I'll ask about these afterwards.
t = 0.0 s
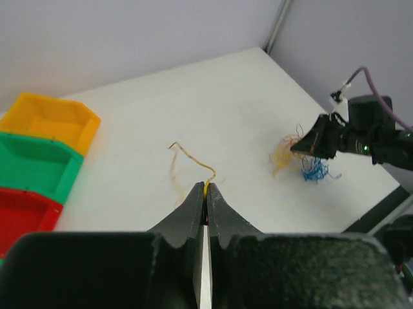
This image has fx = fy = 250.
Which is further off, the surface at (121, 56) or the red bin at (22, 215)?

the surface at (121, 56)

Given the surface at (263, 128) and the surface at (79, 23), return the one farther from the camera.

the surface at (263, 128)

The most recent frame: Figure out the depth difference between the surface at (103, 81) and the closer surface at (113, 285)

approx. 72.5 centimetres

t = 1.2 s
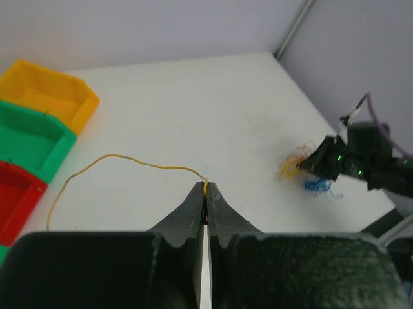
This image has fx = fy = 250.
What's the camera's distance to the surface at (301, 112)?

approx. 85.7 centimetres

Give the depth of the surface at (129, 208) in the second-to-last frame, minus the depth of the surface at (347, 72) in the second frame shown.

-24.7 centimetres

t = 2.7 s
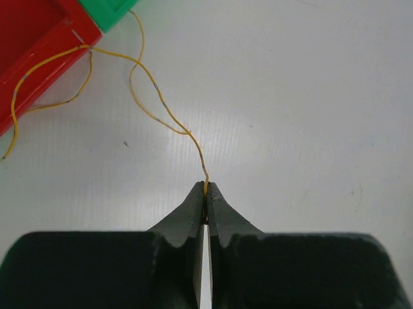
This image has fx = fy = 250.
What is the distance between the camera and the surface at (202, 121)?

approx. 26.3 centimetres

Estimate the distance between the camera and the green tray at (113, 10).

approx. 18.8 centimetres

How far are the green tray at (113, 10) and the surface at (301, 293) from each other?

approx. 21.9 centimetres

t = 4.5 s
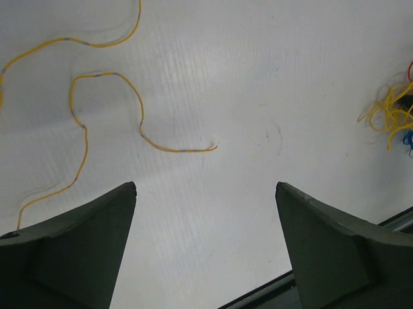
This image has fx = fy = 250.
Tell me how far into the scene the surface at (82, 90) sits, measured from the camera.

approx. 19.3 centimetres

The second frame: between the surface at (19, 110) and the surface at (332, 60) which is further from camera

the surface at (332, 60)

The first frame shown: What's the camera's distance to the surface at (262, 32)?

approx. 96.8 centimetres

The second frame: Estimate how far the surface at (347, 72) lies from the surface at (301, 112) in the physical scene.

approx. 19.3 centimetres

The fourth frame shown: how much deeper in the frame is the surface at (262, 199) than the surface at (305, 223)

approx. 20.3 centimetres

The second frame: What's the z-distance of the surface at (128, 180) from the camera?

approx. 56.1 centimetres

